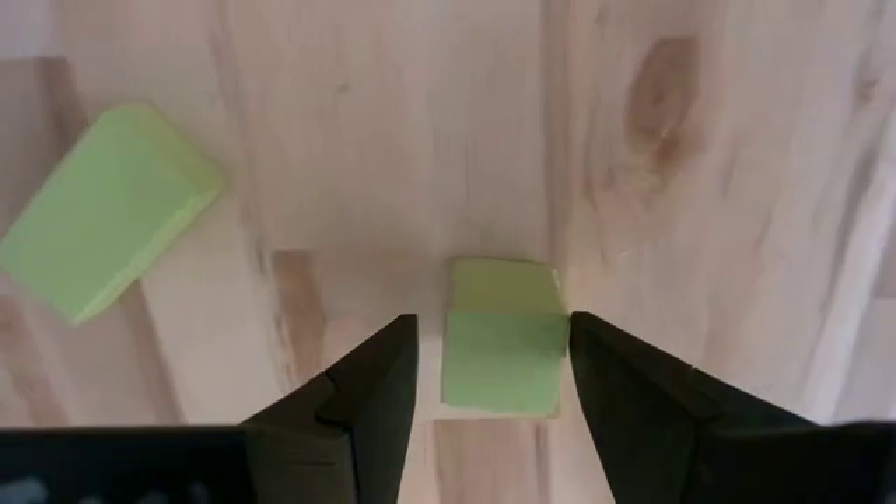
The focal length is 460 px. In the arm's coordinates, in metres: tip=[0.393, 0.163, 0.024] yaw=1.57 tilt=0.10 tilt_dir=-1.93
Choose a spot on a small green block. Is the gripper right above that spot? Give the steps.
Small green block: at (500, 338)
Going straight down, the gripper lands at: (501, 330)
Gap right in the picture ≈ 0.000 m
Gap up in the picture ≈ 0.000 m
Picture right, in the arm's axes = (cos(yaw), sin(yaw)) = (cos(1.57), sin(1.57)) = (0.001, 1.000)
Picture up, in the arm's axes = (-sin(yaw), cos(yaw)) = (-1.000, 0.001)
Move = gap right · picture right + gap up · picture up = 0.000 · (0.001, 1.000) + 0.000 · (-1.000, 0.001) = (0.000, 0.000) m
Target = tip + move = (0.393, 0.163) + (0.000, 0.000) = (0.393, 0.163) m
Distance to move = √(0.000² + 0.000²) = 0.000 m
Lined up (within 0.02 m)? 0.000 < 0.02, so yes
